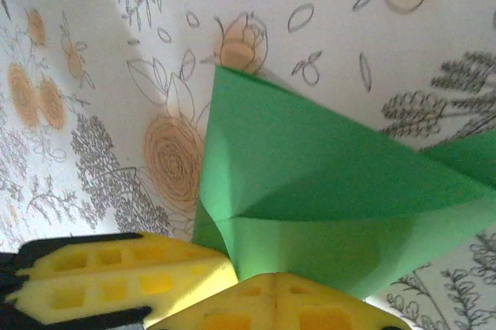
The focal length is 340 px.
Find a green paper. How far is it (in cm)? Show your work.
Position in the image: (310, 195)
Endpoints: (203, 166), (478, 231)
Size in pixels = √((478 - 203)² + (231 - 166)²) = 283 px
Physical size ≈ 8.3 cm
Distance from the camera = focal length × physical size / size in pixels = 340 × 8.3 / 283 = 10.0 cm
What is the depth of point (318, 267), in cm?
9.1
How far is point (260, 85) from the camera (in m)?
0.095
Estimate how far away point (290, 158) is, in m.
0.095
